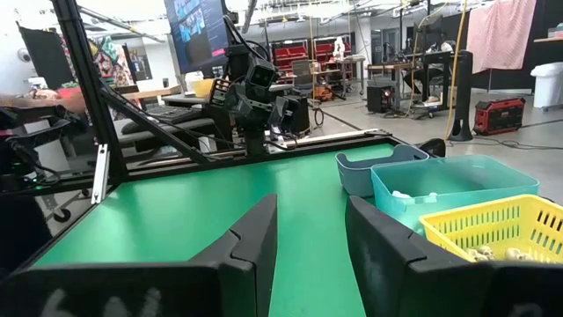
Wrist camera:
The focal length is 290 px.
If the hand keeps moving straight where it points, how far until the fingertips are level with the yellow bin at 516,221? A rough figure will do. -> 0.19m
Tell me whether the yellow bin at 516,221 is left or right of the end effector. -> Right
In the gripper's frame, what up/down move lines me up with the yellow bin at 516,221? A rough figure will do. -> 0.13m down
